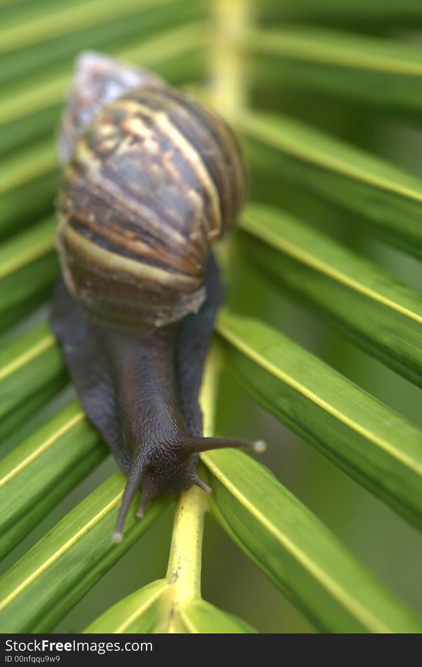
[request] I'd like to know the distance between the snail seen at (141,265) and the yellow stem seen at (190,526). Give it in inches. Reply in plain English.
[reply] I'd say 2.1 in.
[request] Would a 0.75 in slot accommodate the brown snail shell widthwise? (Y/N)
[reply] N
